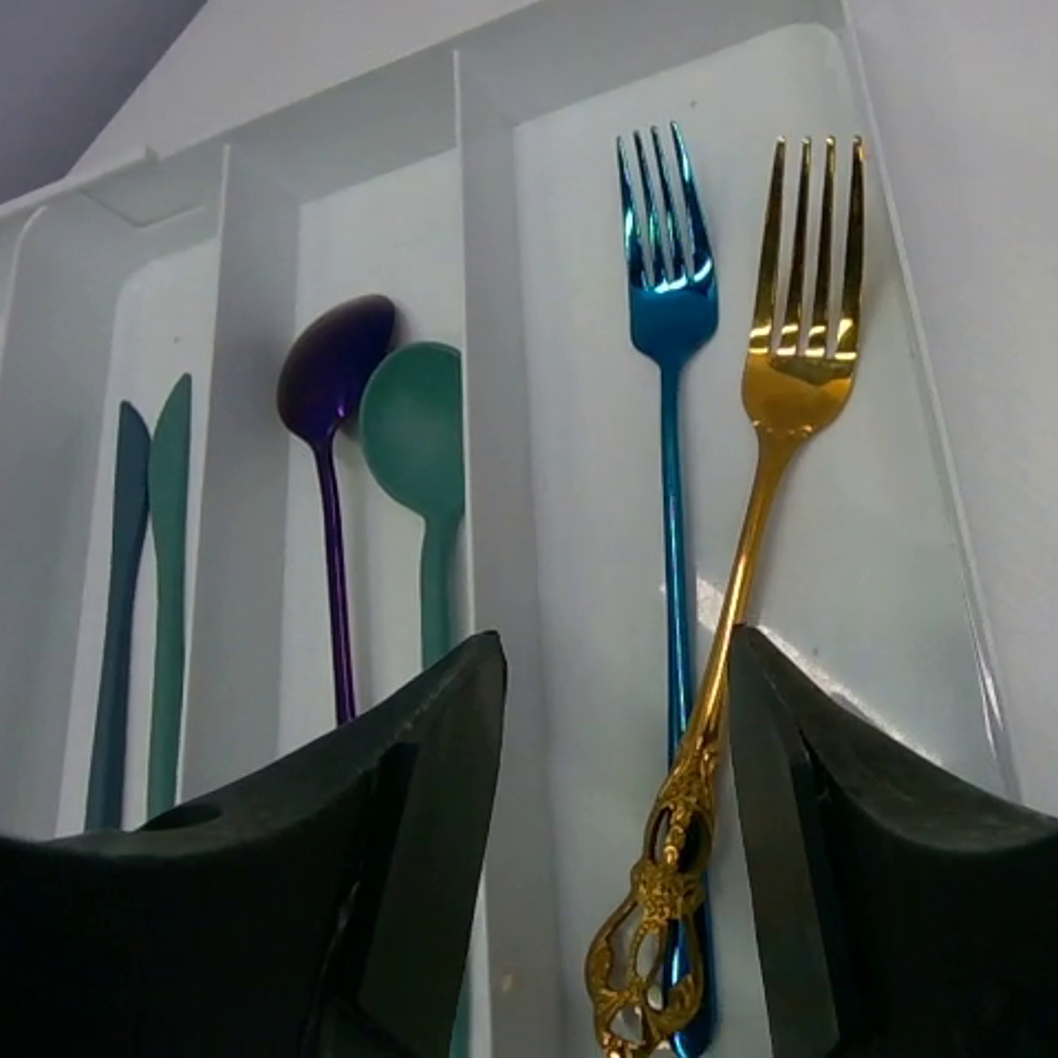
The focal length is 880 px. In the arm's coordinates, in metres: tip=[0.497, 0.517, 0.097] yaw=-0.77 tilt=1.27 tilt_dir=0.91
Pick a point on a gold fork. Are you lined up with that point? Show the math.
Gold fork: at (763, 488)
Where the gripper would land if it went straight down: (697, 699)
Error right in the picture ≈ 0.018 m
Error up in the picture ≈ 0.046 m
Picture right, in the arm's axes = (cos(yaw), sin(yaw)) = (cos(-0.77), sin(-0.77)) = (0.718, -0.696)
Picture up, in the arm's axes = (-sin(yaw), cos(yaw)) = (0.696, 0.718)
Move = error right * picture right + error up * picture up = 0.018 * (0.718, -0.696) + 0.046 * (0.696, 0.718) = (0.045, 0.020) m
Target = tip + move = (0.497, 0.517) + (0.045, 0.020) = (0.542, 0.537) m
Distance to move = sqrt(0.045^2 + 0.020^2) = 0.049 m
Lined up (within 0.02 m)? 0.049 >= 0.02, so no
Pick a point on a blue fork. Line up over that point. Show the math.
Blue fork: at (664, 441)
Where the gripper would land if it went straight down: (697, 699)
Error right in the picture ≈ -0.005 m
Error up in the picture ≈ 0.062 m
Picture right, in the arm's axes = (cos(yaw), sin(yaw)) = (cos(-0.77), sin(-0.77)) = (0.718, -0.696)
Picture up, in the arm's axes = (-sin(yaw), cos(yaw)) = (0.696, 0.718)
Move = error right * picture right + error up * picture up = -0.005 * (0.718, -0.696) + 0.062 * (0.696, 0.718) = (0.040, 0.048) m
Target = tip + move = (0.497, 0.517) + (0.040, 0.048) = (0.537, 0.565) m
Distance to move = sqrt(0.040^2 + 0.048^2) = 0.062 m
Already lined up (within 0.02 m)? 0.062 >= 0.02, so no
